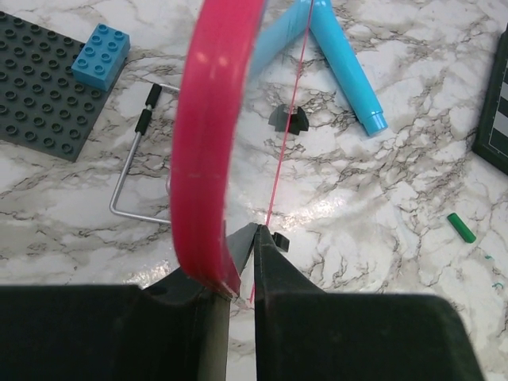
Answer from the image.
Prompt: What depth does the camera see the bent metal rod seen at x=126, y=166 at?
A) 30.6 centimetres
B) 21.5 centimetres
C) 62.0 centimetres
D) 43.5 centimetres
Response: A

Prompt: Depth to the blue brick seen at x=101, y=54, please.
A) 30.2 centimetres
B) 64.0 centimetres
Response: A

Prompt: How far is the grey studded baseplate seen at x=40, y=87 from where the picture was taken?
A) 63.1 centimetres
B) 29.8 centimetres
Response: B

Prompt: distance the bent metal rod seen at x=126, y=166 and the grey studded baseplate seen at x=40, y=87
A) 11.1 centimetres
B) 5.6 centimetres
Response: A

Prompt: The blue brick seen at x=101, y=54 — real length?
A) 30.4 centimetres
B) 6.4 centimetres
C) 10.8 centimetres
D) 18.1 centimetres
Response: B

